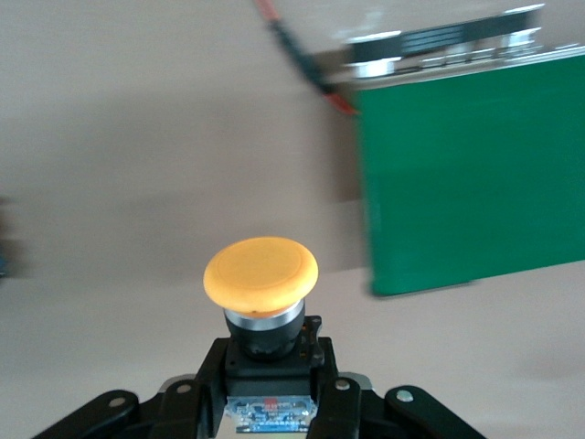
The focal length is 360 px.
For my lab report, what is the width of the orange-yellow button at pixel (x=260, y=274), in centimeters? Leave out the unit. 3.8
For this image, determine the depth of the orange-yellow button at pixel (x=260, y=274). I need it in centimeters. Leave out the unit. 11.5
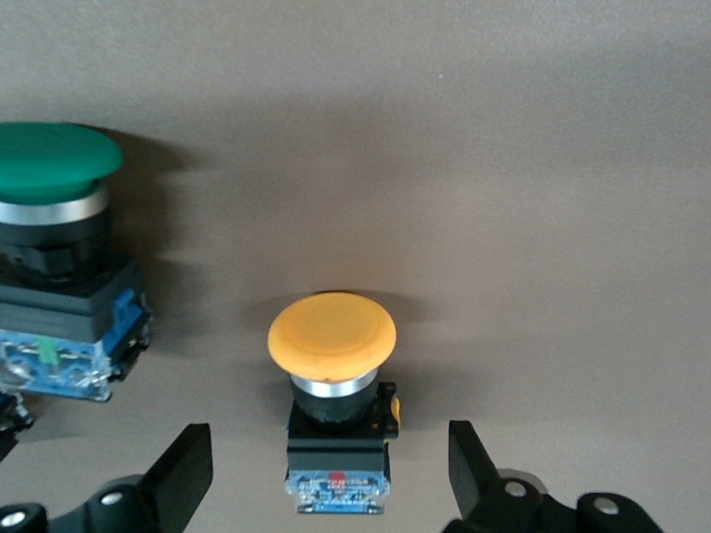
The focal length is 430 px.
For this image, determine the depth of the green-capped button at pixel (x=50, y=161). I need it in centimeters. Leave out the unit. 10.4
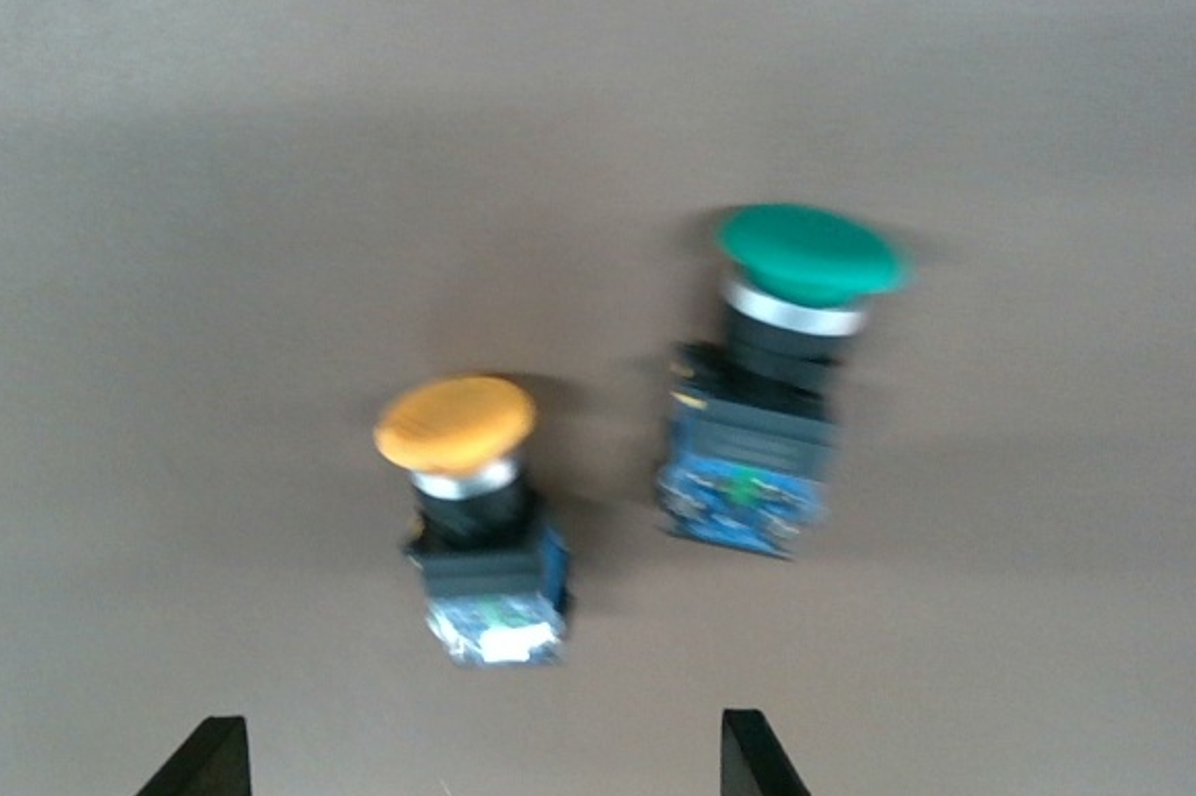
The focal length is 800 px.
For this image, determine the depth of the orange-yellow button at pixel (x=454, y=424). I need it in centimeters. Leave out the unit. 19.3
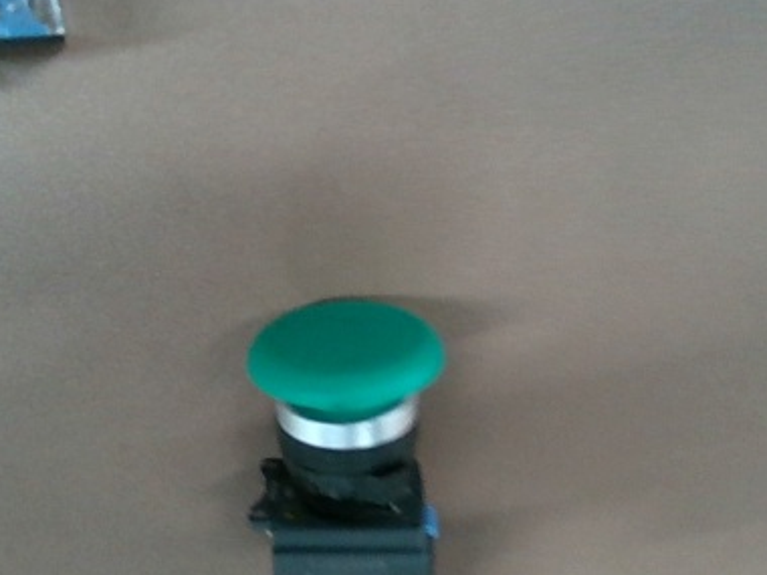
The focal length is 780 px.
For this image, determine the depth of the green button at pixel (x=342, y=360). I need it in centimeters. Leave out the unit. 15.0
